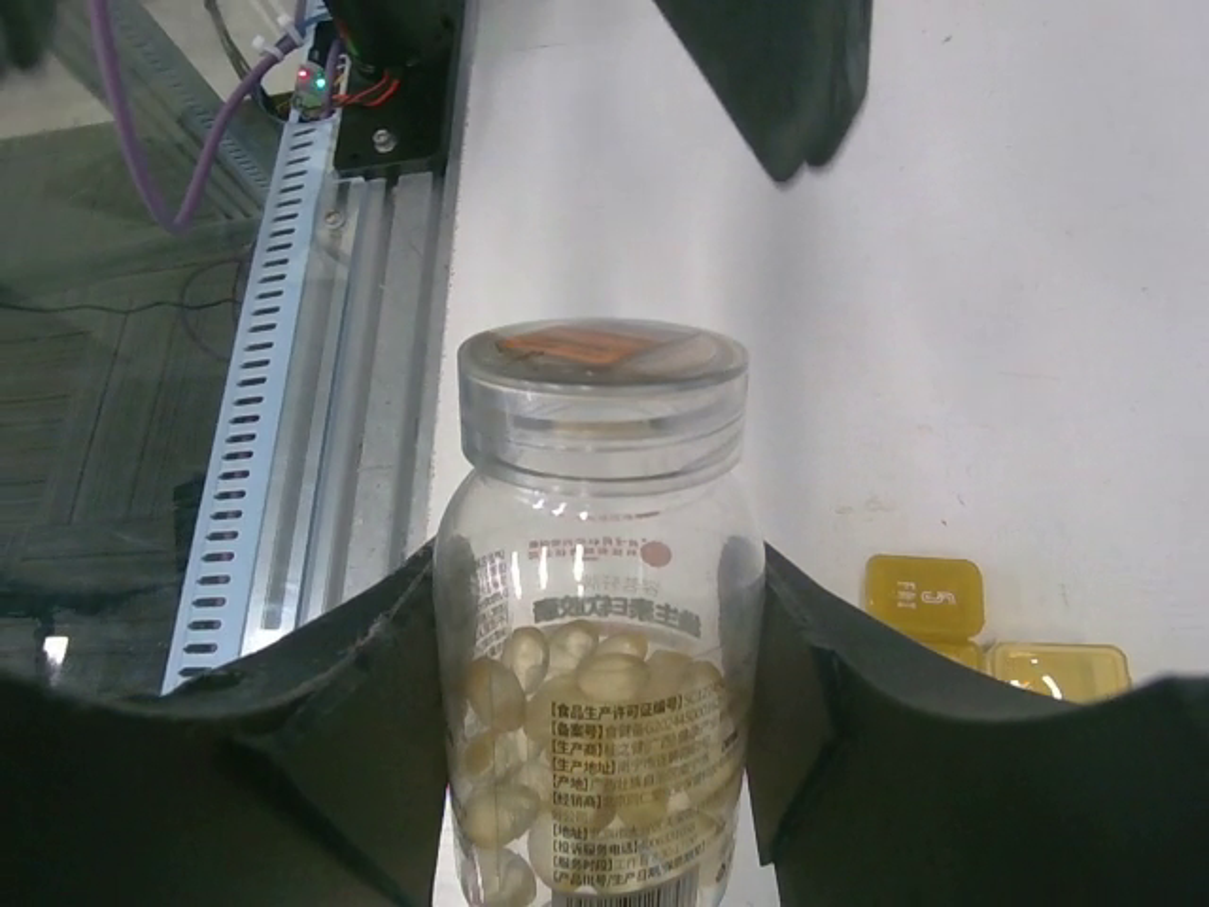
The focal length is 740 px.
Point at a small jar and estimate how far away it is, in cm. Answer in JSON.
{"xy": [601, 548], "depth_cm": 9.0}
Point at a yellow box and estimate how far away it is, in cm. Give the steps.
Position in the image: (930, 596)
Opposite edges: (866, 595), (983, 602)
Size in pixels = √((983 - 866)² + (602 - 595)²) = 117 px
Actual size ≈ 4.1 cm
Distance = focal length × actual size / size in pixels = 740 × 4.1 / 117 = 25.9 cm
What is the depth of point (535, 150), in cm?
41.6
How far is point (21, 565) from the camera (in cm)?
104.0
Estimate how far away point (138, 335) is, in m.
1.078
